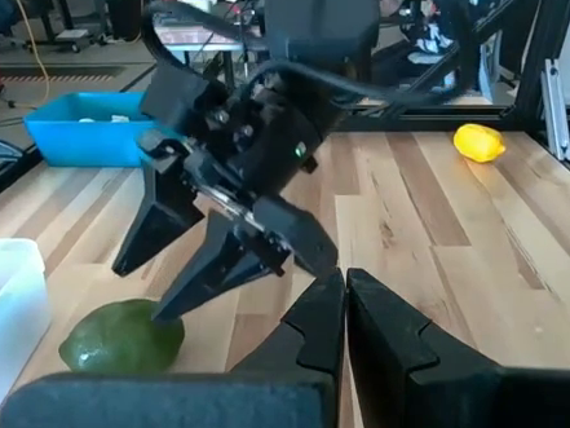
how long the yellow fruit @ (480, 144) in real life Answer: In the real world, the longest dimension of the yellow fruit @ (480, 144) is about 6.5 cm.
